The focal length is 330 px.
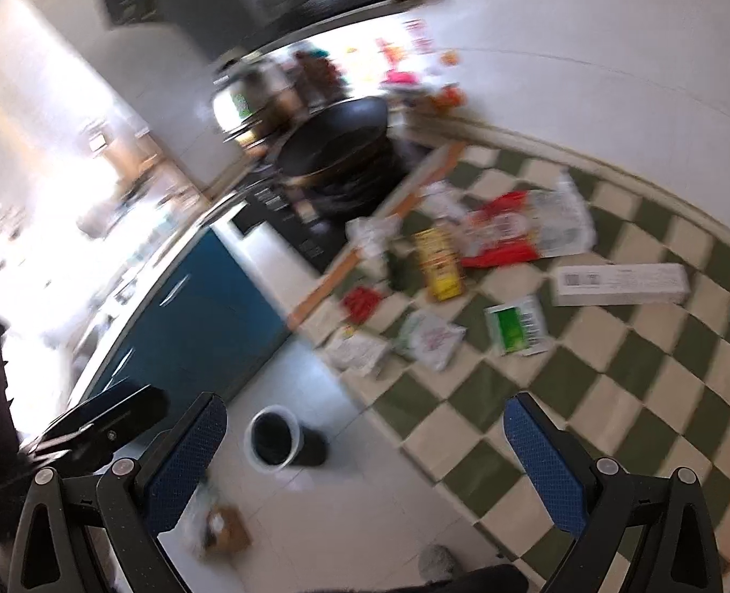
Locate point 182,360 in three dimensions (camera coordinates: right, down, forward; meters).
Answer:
(-0.806, 0.281, 1.290)

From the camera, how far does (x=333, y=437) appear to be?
1.254 meters

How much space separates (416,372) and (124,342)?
47.77 inches

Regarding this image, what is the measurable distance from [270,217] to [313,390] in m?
0.859

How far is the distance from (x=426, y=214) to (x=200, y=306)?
1.035 metres

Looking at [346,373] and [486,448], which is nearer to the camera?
[486,448]

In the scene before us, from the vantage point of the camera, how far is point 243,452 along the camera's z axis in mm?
1385

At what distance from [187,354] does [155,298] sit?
12.60 inches

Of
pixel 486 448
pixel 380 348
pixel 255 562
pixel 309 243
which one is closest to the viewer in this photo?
pixel 486 448

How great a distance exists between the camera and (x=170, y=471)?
0.068 m

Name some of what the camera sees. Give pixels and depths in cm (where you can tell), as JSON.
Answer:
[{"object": "steel pot", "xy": [250, 97], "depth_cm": 75.3}, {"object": "small box", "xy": [357, 350], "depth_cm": 47.1}, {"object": "green sachet", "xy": [517, 325], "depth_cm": 39.6}, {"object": "black pan", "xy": [336, 143], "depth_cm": 74.0}, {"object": "small bin", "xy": [275, 439], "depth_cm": 122.8}, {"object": "red-and-clear bag", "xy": [524, 228]}]

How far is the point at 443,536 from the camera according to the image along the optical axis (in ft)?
2.869

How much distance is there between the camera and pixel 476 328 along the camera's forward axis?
42.3 centimetres

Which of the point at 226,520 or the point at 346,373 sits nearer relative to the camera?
the point at 346,373

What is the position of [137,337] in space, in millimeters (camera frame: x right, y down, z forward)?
(-913, 165, 1101)

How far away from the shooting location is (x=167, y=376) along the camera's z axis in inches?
50.14

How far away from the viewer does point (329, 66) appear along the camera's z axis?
797 mm

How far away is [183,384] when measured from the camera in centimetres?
134.8
